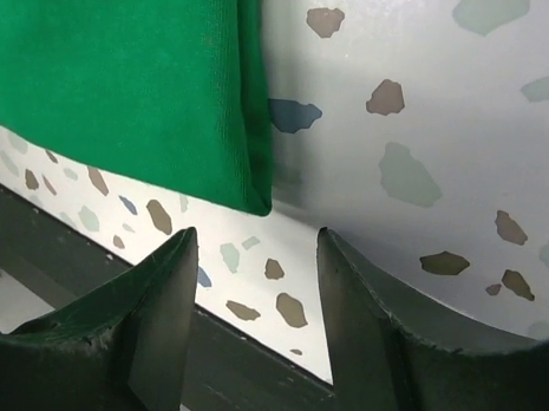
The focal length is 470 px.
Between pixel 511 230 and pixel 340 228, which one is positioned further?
pixel 340 228

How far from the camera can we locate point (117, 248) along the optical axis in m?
0.250

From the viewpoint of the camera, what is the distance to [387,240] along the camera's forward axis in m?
0.140

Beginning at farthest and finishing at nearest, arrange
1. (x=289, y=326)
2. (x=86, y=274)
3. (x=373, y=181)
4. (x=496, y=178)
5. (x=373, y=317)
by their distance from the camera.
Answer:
(x=86, y=274) > (x=289, y=326) > (x=373, y=181) > (x=496, y=178) > (x=373, y=317)

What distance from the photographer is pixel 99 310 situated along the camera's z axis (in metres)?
0.082

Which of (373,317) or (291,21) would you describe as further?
(291,21)

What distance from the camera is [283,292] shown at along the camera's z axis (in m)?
0.185

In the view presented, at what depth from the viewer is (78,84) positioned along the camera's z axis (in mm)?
143

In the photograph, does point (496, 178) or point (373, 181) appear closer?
point (496, 178)

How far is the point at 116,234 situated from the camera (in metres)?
0.242

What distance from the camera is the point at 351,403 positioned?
101 millimetres

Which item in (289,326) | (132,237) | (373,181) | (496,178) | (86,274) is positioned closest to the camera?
(496,178)

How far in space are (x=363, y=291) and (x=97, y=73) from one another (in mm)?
101

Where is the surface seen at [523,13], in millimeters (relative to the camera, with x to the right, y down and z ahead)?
(48, -37, 89)

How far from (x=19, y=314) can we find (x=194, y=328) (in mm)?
284

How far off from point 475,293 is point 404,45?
0.239ft

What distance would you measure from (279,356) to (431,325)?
0.150 metres

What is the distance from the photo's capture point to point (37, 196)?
0.899 ft

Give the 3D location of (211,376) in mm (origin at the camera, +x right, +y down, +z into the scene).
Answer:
(-35, 95, 262)

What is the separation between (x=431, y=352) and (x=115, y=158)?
0.131 m

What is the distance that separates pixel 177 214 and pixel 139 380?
0.401 ft

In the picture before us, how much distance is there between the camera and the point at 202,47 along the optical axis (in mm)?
112

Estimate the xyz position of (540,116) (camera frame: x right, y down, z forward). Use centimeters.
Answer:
(5.6, -1.9, 9.7)
